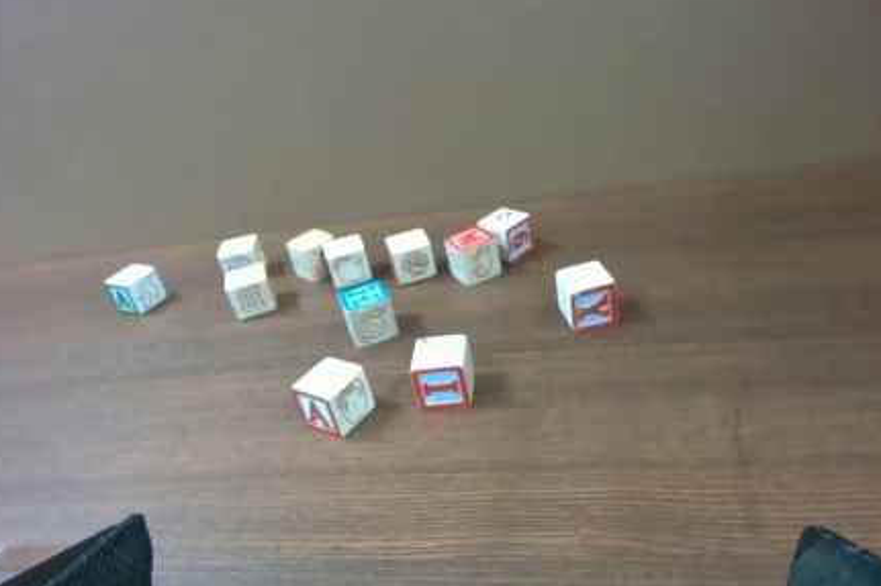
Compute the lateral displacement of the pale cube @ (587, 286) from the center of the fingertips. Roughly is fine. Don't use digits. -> right by seven centimetres
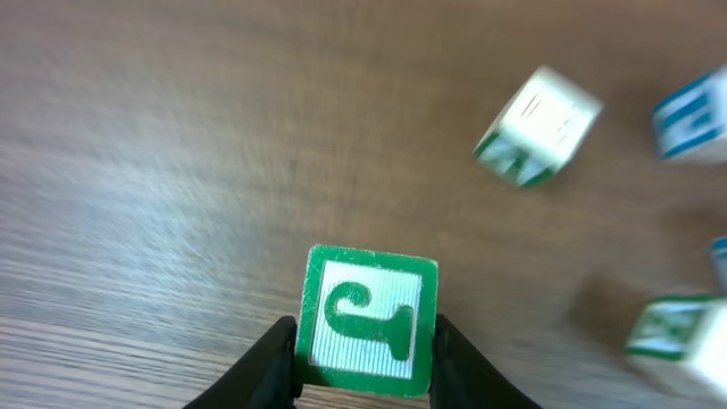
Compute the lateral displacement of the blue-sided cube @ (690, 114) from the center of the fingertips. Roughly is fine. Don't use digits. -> right by fifteen centimetres
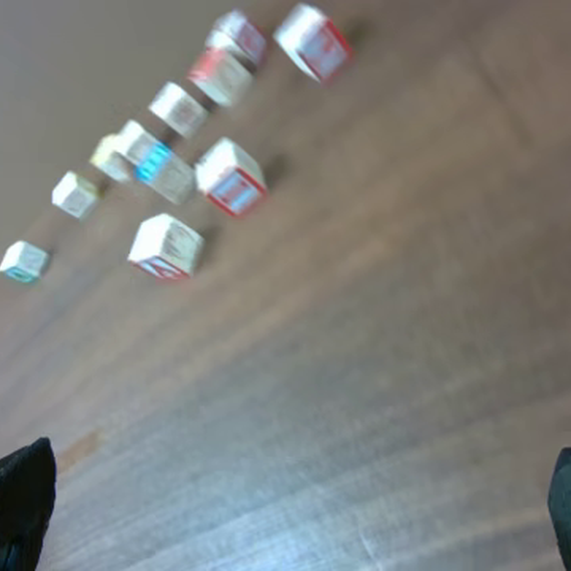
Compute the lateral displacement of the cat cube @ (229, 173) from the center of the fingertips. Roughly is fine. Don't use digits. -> left by five centimetres
